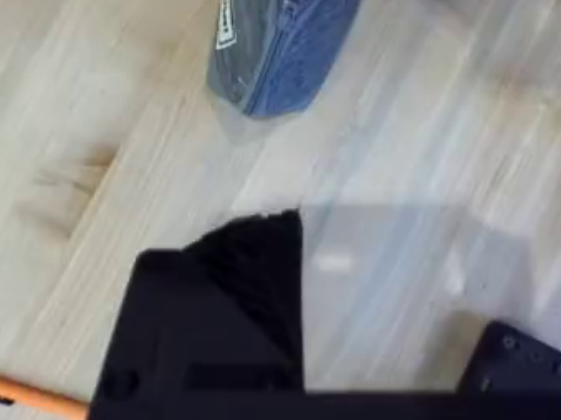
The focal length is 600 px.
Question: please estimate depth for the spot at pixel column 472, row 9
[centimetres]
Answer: From where the picture was taken, the spot at pixel column 472, row 9 is about 43.1 cm away.

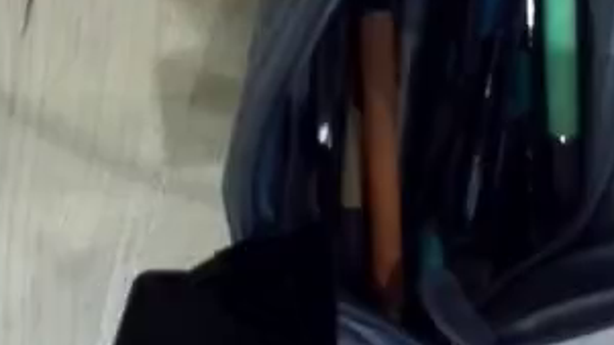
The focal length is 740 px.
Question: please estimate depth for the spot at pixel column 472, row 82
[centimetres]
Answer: From where the picture was taken, the spot at pixel column 472, row 82 is about 23.2 cm away.

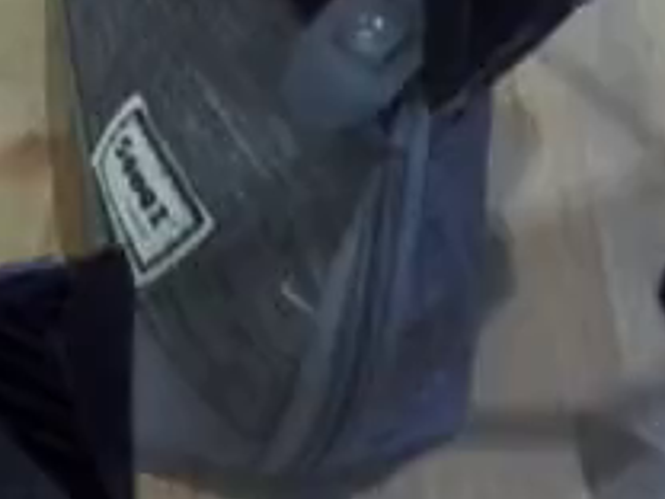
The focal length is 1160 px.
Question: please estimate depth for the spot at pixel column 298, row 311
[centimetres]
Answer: From where the picture was taken, the spot at pixel column 298, row 311 is about 21.0 cm away.

